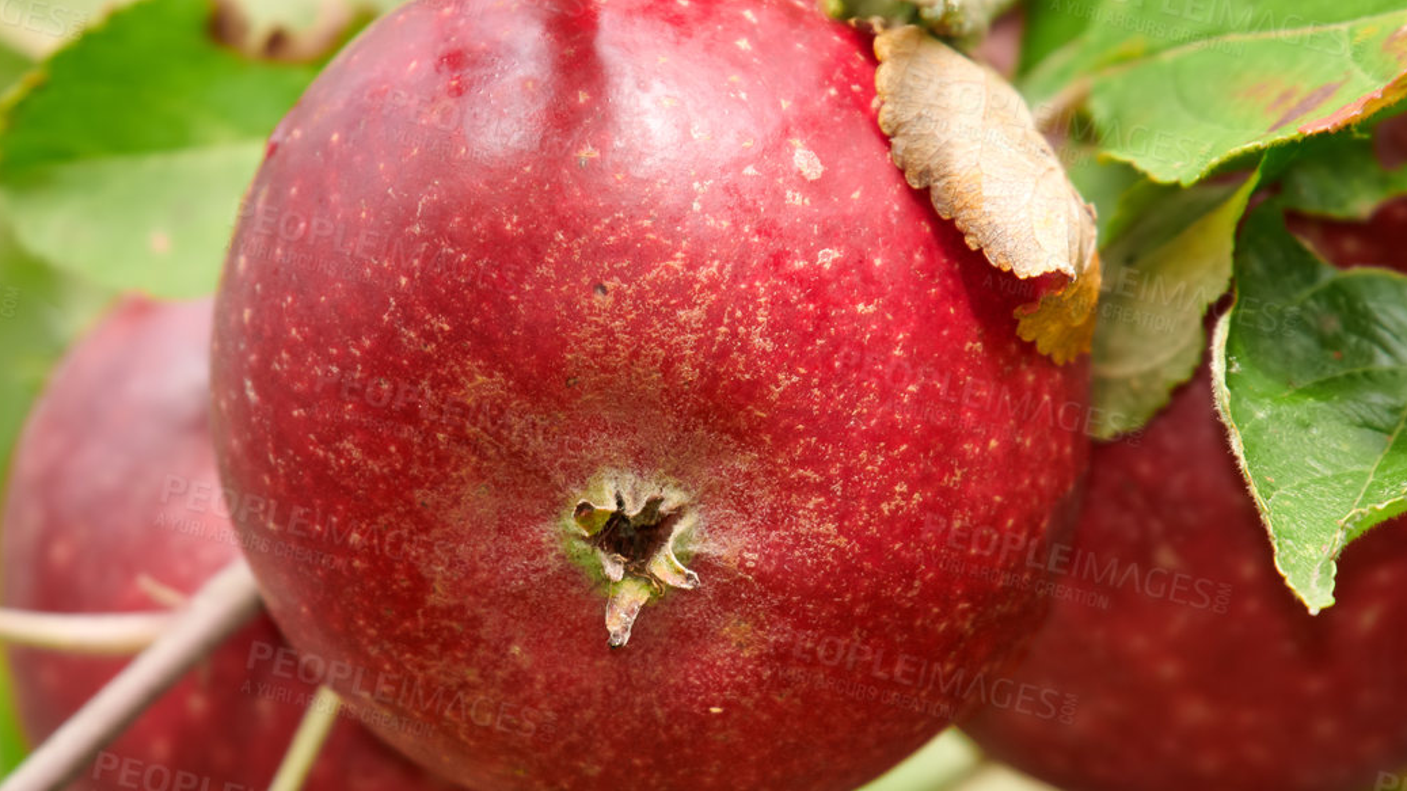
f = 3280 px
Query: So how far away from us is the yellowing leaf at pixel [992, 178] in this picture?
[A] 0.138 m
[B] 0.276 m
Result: B
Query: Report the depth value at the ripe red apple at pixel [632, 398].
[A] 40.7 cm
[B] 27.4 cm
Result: B
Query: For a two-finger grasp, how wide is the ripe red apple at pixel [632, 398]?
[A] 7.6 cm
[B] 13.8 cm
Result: A
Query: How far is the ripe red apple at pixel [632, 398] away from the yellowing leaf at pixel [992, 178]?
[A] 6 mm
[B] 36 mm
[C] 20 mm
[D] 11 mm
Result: B
